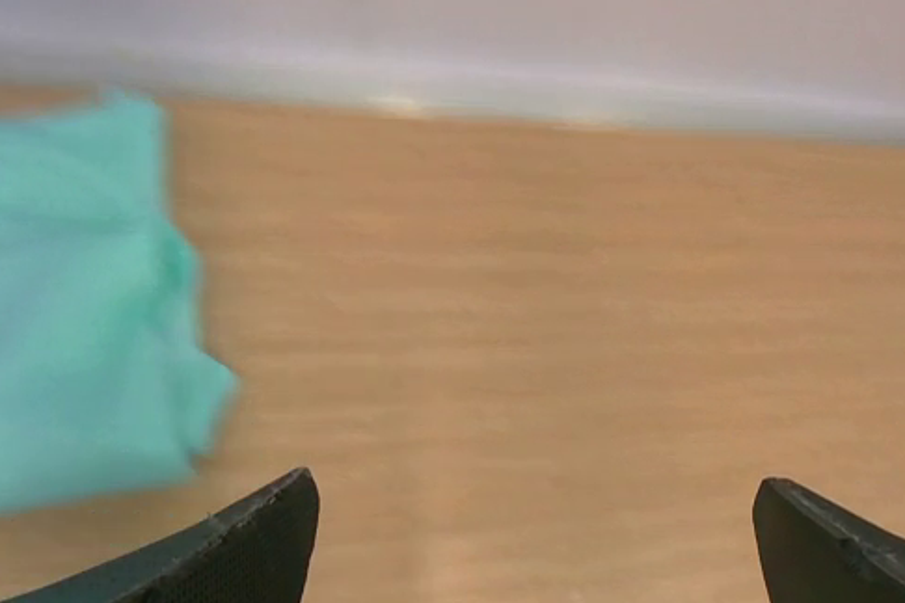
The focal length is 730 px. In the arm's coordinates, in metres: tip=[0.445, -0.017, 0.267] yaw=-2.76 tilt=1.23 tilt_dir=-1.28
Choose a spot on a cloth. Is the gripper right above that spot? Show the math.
Cloth: pixel (95, 393)
Going straight down, the gripper lands at: (414, 591)
Offset right in the image ≈ -0.151 m
Offset up in the image ≈ 0.078 m
Image right, in the arm's axes = (cos(yaw), sin(yaw)) = (cos(-2.76), sin(-2.76)) = (-0.928, -0.372)
Image up, in the arm's axes = (-sin(yaw), cos(yaw)) = (0.372, -0.928)
Move = offset right × image right + offset up × image up = -0.151 × (-0.928, -0.372) + 0.078 × (0.372, -0.928) = (0.169, -0.016) m
New position = tip + move = (0.445, -0.017) + (0.169, -0.016) = (0.614, -0.033) m
Distance to move = √(0.169² + (-0.016)²) = 0.170 m
Lined up (within 0.02 m)? 0.170 ≥ 0.02, so no
